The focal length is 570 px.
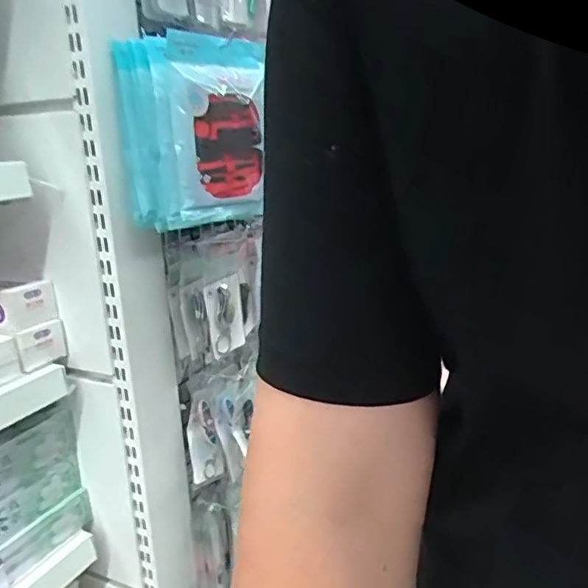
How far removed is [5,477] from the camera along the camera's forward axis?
0.612 metres

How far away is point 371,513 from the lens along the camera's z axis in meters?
0.262

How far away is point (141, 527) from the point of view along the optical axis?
2.290ft

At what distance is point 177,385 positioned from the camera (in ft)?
2.353

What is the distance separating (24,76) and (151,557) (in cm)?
58.0

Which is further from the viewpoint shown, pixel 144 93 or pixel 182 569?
pixel 182 569

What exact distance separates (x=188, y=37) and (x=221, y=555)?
65.9 centimetres

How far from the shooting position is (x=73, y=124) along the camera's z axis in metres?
0.627

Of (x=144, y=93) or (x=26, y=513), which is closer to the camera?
(x=144, y=93)

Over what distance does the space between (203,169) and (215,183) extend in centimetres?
2.3

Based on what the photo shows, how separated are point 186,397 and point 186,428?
0.129 ft

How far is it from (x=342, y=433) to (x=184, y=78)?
0.433 meters

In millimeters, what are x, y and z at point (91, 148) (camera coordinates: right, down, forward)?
(-204, -147, 573)

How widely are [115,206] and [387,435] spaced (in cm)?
43.1

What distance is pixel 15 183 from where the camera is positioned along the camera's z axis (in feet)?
1.818

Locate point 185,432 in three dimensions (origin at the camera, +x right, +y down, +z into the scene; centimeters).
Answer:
(-14.1, 18.0, 73.8)

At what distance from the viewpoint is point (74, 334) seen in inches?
26.13

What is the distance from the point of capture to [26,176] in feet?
1.861

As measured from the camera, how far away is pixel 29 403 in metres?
0.598

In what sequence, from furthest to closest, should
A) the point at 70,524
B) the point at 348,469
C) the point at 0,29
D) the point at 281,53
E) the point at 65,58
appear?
the point at 70,524 > the point at 65,58 > the point at 0,29 > the point at 281,53 > the point at 348,469

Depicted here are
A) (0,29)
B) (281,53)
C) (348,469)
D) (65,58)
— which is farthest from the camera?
(65,58)

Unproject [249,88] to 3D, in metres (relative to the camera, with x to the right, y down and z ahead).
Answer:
(-0.049, -0.226, 0.622)

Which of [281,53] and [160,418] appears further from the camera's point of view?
[160,418]
